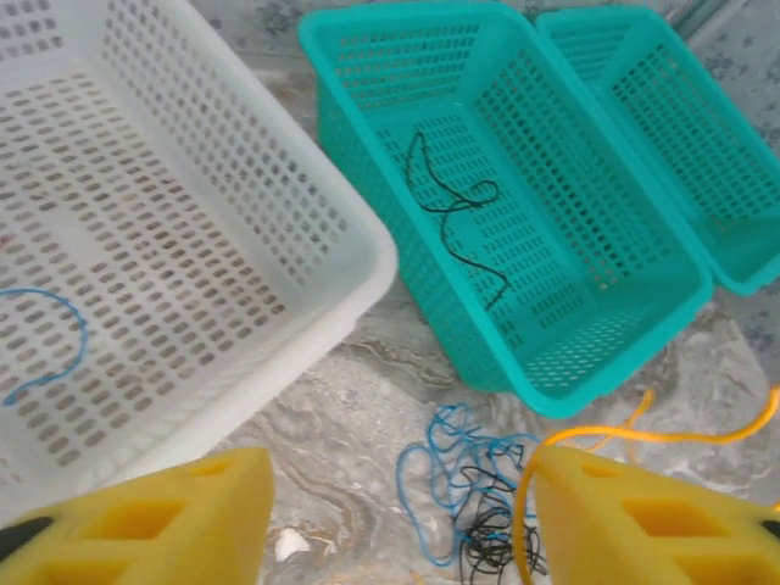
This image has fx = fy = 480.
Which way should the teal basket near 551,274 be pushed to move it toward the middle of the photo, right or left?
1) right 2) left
2
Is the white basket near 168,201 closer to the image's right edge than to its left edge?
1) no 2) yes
1
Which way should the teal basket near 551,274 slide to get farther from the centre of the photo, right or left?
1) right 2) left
1
